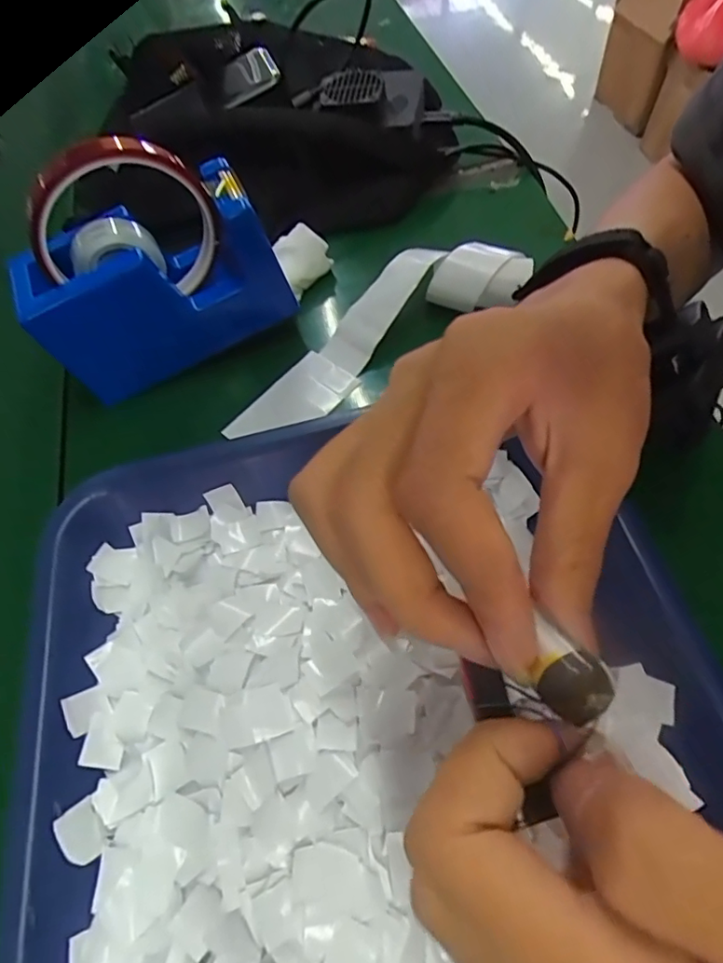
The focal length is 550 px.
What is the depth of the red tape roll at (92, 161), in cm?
27.3
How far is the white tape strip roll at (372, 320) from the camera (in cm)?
32.4
